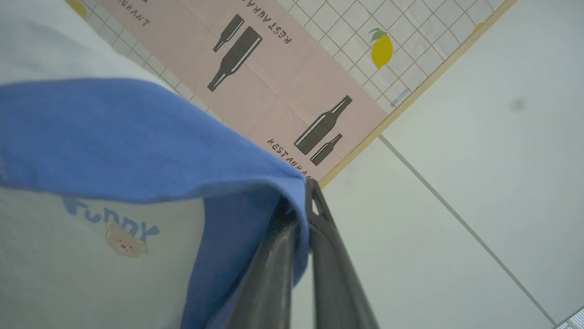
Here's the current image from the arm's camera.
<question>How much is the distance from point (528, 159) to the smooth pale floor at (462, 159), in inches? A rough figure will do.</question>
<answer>around 6 in</answer>
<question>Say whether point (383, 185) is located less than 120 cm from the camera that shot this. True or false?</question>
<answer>true</answer>
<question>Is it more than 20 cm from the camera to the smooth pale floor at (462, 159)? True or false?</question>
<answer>true</answer>
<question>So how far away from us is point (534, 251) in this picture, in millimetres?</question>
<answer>around 565 mm</answer>
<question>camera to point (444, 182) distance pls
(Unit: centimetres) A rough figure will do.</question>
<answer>around 56 cm</answer>
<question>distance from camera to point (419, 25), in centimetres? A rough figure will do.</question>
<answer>around 48 cm</answer>
